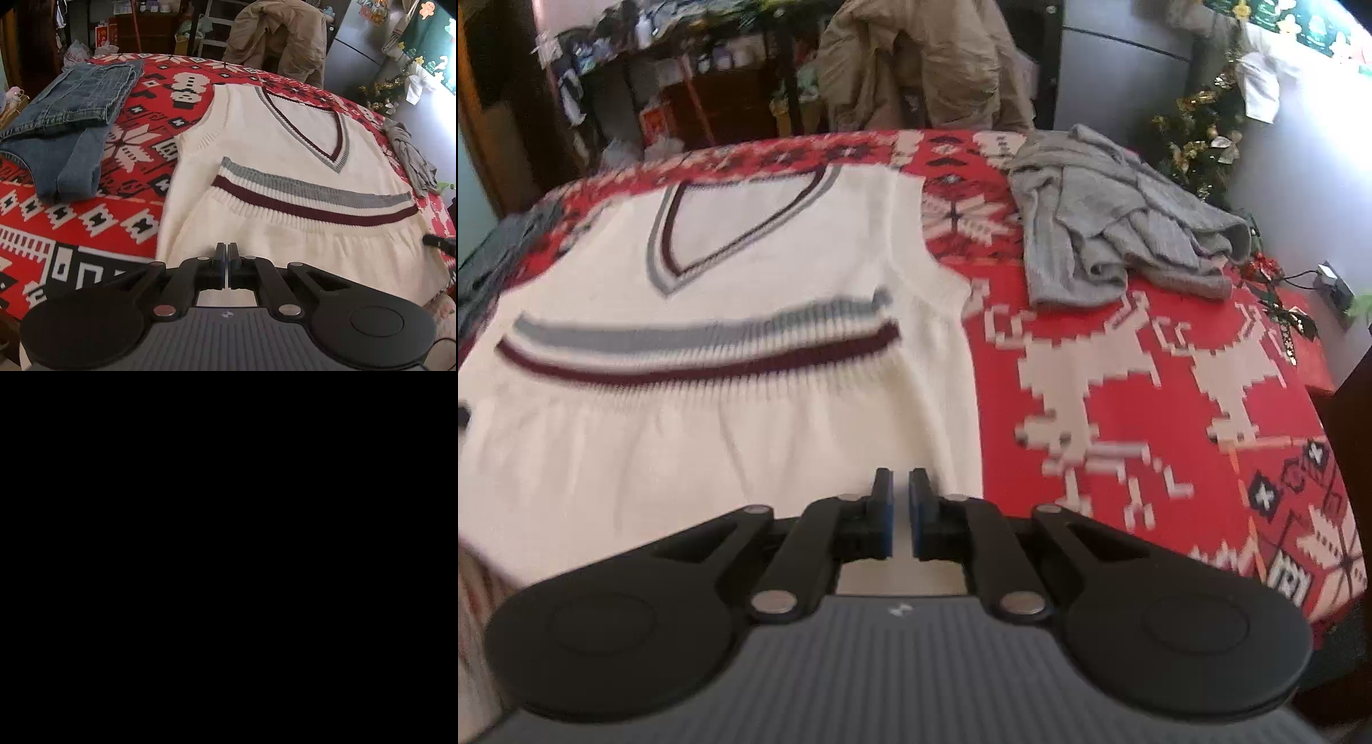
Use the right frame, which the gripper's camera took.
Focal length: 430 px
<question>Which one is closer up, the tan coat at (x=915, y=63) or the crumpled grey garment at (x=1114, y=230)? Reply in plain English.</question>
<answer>I'd say the crumpled grey garment.</answer>
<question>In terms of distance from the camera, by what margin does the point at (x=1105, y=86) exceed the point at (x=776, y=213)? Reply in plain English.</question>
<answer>The point at (x=1105, y=86) sits 74.9 cm further back.</answer>
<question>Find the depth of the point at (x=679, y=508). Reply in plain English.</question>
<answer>Depth: 16.5 cm.</answer>
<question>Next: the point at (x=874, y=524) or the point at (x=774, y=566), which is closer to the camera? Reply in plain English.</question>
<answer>The point at (x=774, y=566), I think.</answer>
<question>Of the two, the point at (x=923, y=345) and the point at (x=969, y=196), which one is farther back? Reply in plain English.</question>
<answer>The point at (x=969, y=196) is the more distant one.</answer>
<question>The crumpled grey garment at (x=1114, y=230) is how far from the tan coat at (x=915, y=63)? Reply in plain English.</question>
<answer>Estimated: 88.7 cm.</answer>
